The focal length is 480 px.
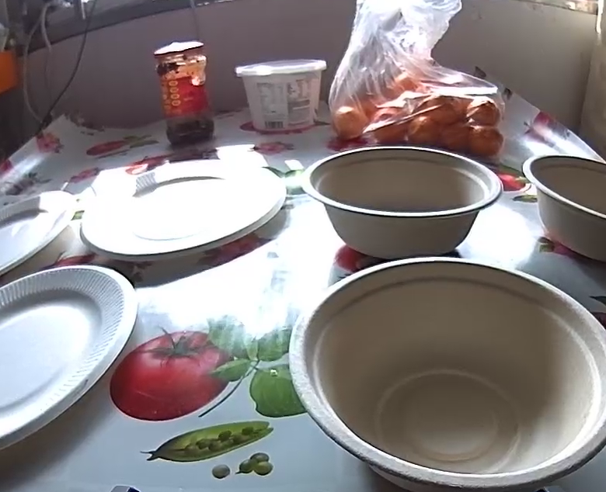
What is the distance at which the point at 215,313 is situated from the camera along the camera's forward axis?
0.282 metres

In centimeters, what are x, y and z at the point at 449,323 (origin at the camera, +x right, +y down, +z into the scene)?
(7.1, 3.6, 22.2)

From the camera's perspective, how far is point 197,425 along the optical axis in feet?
0.679

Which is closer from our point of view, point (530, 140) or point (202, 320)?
point (202, 320)

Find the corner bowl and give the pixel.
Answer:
(605, 208)

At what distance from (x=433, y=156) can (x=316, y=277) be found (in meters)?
0.140

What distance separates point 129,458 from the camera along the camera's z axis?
0.191 metres

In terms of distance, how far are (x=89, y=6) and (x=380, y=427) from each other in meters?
0.903

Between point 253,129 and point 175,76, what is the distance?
0.139 metres

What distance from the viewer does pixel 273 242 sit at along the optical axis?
0.353 metres

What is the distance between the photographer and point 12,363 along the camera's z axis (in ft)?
0.852

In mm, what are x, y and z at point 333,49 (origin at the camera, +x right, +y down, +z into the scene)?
(47, -343, 773)

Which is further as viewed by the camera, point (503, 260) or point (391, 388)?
point (503, 260)

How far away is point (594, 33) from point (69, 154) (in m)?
0.915

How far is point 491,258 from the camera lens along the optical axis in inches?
12.39

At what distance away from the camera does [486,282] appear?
21.9 centimetres

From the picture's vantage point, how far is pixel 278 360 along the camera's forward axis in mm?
242

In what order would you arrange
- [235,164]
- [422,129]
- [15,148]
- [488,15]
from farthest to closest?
[15,148] → [488,15] → [422,129] → [235,164]
